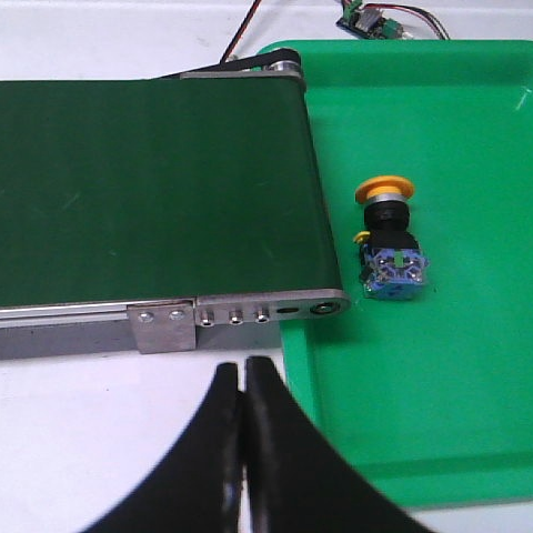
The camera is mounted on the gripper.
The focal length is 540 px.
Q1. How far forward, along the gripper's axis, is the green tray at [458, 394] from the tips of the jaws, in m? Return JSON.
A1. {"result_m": 0.169}

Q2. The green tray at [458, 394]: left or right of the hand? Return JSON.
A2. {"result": "right"}

